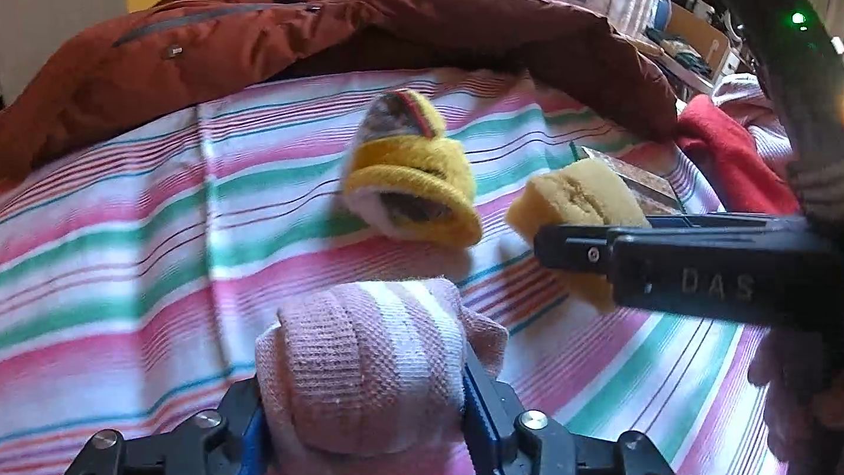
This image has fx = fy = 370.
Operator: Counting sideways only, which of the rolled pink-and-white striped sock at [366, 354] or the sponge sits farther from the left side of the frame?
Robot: The sponge.
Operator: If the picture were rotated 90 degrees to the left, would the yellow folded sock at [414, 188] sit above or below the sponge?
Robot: Below.
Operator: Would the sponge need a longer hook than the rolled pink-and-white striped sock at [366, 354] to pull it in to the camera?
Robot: Yes.
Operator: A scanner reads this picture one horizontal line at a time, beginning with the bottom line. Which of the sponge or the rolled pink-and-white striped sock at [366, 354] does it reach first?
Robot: The rolled pink-and-white striped sock.
